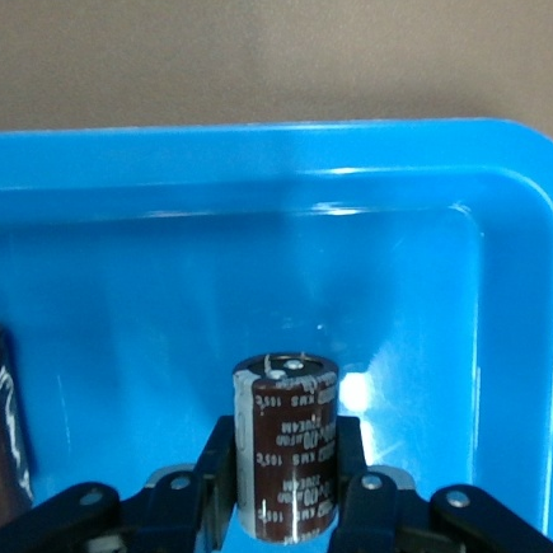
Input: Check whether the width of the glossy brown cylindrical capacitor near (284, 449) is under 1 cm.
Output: No.
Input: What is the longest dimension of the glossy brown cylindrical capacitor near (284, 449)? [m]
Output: 0.05 m.
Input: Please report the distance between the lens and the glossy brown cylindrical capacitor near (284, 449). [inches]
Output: 5 in.
